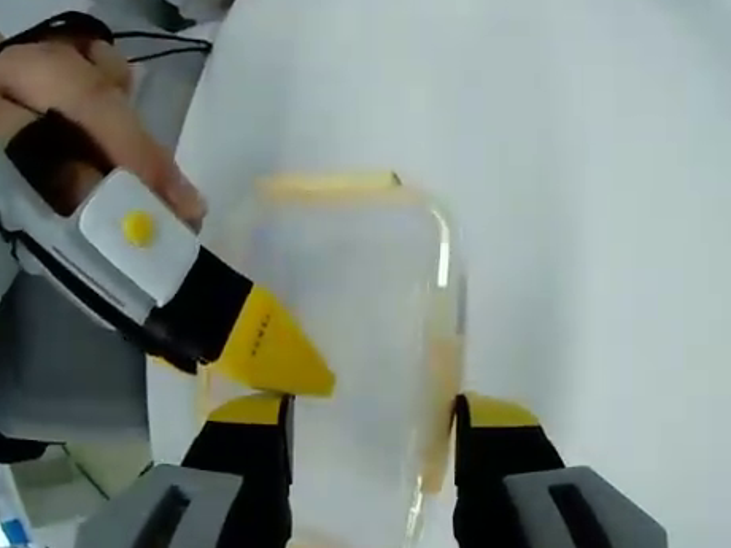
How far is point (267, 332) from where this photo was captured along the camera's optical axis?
92 mm

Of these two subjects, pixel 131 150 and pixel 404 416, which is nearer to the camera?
pixel 131 150

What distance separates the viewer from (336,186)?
21.9 centimetres

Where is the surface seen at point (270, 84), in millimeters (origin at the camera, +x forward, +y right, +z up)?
(257, -85, 166)

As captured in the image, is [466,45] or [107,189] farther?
[466,45]

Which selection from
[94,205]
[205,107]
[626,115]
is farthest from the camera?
[205,107]

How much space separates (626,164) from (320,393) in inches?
8.53

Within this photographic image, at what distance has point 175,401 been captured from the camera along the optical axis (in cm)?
24.9

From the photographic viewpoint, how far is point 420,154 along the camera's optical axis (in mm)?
204

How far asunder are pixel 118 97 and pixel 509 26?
26.5 cm

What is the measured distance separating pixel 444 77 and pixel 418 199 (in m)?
0.096

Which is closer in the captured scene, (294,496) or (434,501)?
(434,501)

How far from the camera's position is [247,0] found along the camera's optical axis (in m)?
0.305

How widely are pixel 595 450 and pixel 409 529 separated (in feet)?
0.418

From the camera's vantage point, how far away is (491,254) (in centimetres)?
18.3

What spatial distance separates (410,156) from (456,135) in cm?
3.3

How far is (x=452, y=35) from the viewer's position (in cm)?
20.7

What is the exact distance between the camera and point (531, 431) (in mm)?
78

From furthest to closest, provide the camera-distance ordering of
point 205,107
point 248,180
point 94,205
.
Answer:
1. point 205,107
2. point 248,180
3. point 94,205

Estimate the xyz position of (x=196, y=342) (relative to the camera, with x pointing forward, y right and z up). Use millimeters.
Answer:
(79, -44, -19)

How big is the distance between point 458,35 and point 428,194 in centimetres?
13.8

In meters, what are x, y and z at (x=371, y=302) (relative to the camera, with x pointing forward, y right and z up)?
(0.203, 0.003, -0.017)

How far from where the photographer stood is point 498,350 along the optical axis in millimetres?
176
